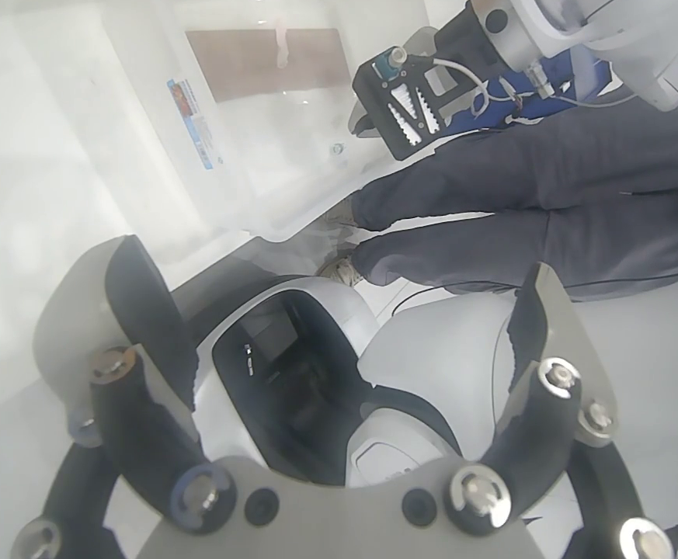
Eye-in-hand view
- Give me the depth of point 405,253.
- 103.7 cm
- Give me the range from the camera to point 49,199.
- 23.4 cm
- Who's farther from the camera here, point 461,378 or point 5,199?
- point 461,378
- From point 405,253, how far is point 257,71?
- 75.6 cm
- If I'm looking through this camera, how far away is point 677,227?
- 57.3 cm
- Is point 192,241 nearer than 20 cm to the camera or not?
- nope
